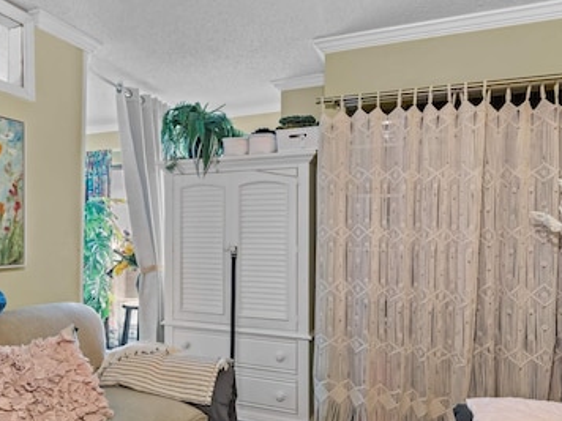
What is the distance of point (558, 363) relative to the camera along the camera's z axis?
278 centimetres

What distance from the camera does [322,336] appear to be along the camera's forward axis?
3057 mm

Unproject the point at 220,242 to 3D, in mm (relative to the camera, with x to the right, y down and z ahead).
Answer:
(-424, 217, 3342)

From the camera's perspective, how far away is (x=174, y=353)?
2557 mm

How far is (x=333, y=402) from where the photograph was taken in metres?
2.99

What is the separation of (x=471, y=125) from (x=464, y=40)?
0.50 meters

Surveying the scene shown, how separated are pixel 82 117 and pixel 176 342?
5.44 feet

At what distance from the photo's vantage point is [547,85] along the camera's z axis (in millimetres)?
2898

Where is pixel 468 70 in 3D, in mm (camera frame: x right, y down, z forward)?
(1003, -768, 2998)

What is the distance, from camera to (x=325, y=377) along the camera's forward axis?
3.03 m

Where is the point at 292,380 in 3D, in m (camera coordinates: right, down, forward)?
(0.06, 1.09, 3.17)

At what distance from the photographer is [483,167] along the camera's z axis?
2.89 meters

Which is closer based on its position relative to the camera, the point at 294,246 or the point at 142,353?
the point at 142,353

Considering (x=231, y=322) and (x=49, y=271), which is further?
(x=231, y=322)

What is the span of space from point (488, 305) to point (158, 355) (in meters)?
1.76

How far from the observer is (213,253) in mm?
3352

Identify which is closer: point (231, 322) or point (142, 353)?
point (142, 353)

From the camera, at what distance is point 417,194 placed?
9.77 ft

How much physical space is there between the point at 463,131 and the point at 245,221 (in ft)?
4.45

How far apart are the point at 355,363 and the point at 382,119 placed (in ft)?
4.72

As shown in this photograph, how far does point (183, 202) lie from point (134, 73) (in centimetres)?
101
